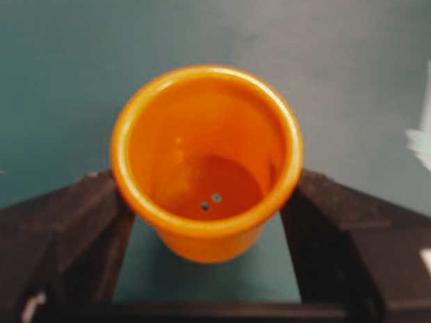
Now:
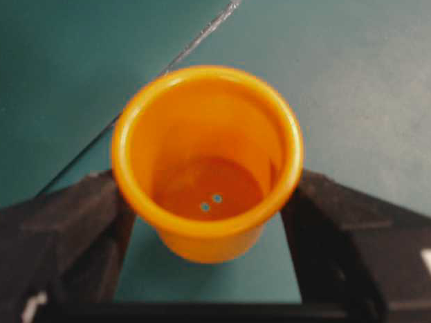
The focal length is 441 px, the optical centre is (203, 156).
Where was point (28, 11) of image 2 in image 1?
out of view
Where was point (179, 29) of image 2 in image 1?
out of view
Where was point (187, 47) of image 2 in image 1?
out of view
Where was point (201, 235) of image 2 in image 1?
moved
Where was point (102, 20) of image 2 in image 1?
out of view
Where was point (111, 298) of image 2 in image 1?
on the gripper
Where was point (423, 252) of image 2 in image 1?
on the gripper
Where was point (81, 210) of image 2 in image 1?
on the gripper
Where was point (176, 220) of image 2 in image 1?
moved
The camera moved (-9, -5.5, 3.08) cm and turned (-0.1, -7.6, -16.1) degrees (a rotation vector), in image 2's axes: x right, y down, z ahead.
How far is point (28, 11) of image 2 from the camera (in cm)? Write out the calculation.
Same point in image 1: out of view, so can't triangulate
Depth ≈ 25.9 cm
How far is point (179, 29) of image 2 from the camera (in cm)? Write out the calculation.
Same point in image 1: out of view, so can't triangulate
Depth ≈ 25.2 cm
